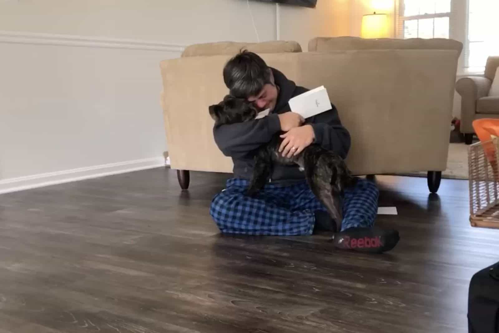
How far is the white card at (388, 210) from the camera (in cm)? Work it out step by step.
Edge pixels: (377, 210), (397, 210)
Physical size ≈ 8.4 cm
Apparent size = 397 − 377 = 20 px
Focal length ≈ 560 px
Depth = focal length × physical size ÷ apparent size = 560 × 8.4 ÷ 20 = 235.2 cm
